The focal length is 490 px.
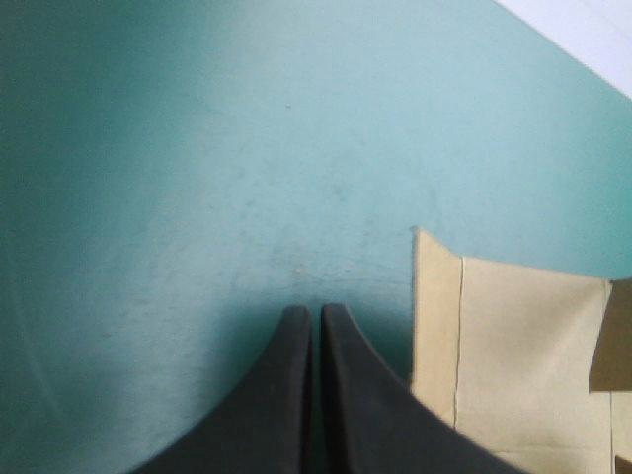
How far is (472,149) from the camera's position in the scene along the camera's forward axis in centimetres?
43.2

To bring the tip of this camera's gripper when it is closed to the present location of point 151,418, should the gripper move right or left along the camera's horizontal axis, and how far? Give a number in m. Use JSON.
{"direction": "left", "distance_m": 0.084}

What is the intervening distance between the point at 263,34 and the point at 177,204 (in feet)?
0.493

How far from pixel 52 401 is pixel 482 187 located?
0.349m

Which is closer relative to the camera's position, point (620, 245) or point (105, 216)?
point (105, 216)

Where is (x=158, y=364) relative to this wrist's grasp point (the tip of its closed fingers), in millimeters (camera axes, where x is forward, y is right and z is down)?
(142, -84, 50)

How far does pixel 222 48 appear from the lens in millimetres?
340

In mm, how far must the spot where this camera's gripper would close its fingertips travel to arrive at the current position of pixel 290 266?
197

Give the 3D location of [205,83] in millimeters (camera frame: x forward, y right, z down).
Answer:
(326, -71, -86)

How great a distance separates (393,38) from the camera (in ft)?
1.396

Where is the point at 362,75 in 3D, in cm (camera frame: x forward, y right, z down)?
(39.5, 4.1, -11.1)

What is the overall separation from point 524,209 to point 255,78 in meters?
0.267

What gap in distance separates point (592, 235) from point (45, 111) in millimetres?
472

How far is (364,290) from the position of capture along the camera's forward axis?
0.338 meters

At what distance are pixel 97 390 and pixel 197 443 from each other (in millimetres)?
212

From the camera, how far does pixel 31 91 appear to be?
273 millimetres

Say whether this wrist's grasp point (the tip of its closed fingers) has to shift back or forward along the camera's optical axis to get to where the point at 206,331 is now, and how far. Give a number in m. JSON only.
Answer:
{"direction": "forward", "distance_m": 0.160}

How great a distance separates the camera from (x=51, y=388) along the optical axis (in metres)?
0.238

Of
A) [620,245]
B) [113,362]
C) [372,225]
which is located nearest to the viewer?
[113,362]

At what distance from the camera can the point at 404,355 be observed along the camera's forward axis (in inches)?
13.37

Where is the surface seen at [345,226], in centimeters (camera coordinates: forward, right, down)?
(34.6, 2.3, 1.0)

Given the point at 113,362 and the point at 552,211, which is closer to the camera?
the point at 113,362

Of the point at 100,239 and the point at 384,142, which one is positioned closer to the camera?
the point at 100,239

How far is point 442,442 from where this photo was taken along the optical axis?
0.211 ft

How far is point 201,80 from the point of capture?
0.325 metres

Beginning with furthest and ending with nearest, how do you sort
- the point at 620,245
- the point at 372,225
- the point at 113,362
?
1. the point at 620,245
2. the point at 372,225
3. the point at 113,362

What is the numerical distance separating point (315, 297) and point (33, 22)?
0.771ft
